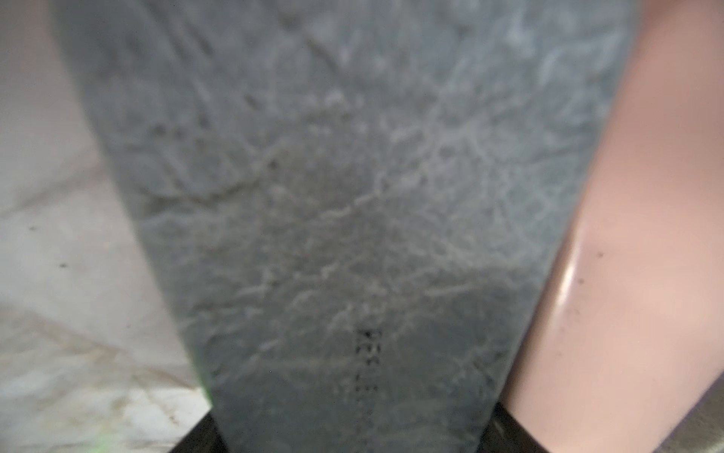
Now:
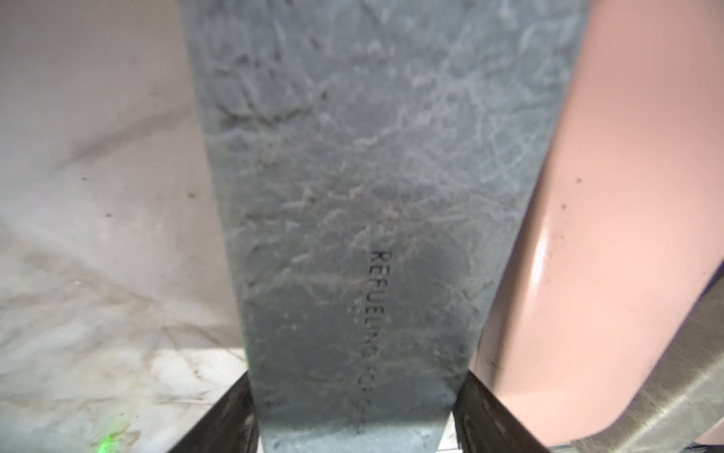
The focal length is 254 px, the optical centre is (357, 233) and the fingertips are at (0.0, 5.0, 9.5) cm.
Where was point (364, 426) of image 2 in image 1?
out of view
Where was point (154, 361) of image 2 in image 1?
[125, 408]
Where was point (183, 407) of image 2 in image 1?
[159, 450]
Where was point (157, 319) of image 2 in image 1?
[126, 368]
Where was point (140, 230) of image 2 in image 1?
[101, 280]
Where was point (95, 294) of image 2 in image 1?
[56, 345]
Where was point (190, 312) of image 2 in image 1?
[162, 360]
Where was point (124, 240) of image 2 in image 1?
[84, 290]
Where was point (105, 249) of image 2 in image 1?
[63, 300]
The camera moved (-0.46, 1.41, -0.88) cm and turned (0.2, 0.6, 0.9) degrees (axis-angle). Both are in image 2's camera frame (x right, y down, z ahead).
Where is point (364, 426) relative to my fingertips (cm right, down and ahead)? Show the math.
In image 1: out of view, so can't triangulate
Depth by eye ≈ 8.2 cm
Right of the camera ≈ 0.2 cm
Down from the camera ≈ 5.8 cm
Offset = (right, down, depth) − fingertips = (0.2, 5.8, 8.2) − (0.0, 5.0, 9.5) = (0.2, 0.8, -1.3) cm
Between the fingers? yes
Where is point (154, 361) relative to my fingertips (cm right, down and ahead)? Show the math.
In image 1: (125, 408)
Lens distortion: small
Corrected for the turn = (125, 408) rotated by (-0.2, -0.6, -0.9) degrees = (122, 415)
Parallax in y = 415 − 361 = 54 px
Pixels from centre = 415 − 233 = 182 px
Depth = (focal length × move down − pixels from centre × move ahead) / parallax = (254 × 1.41 − 182 × (-0.88)) / 54 = (358.14 − (-160.16)) / 54 = 518.3 / 54 = 9.6 cm
Right of the camera ≈ -7.7 cm
Down from the camera ≈ 4.5 cm
Offset = (right, down, depth) − fingertips = (-7.7, 4.5, 9.6) − (0.0, 5.0, 9.5) = (-7.7, -0.5, 0.1) cm
Between the fingers? no
